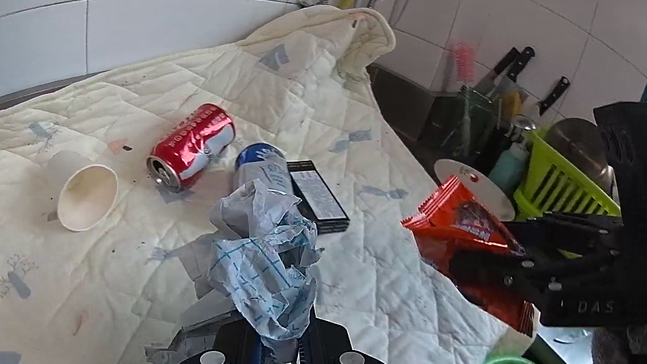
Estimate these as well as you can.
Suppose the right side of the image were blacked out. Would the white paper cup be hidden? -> No.
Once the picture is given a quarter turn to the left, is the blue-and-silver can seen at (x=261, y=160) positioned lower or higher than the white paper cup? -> Higher.
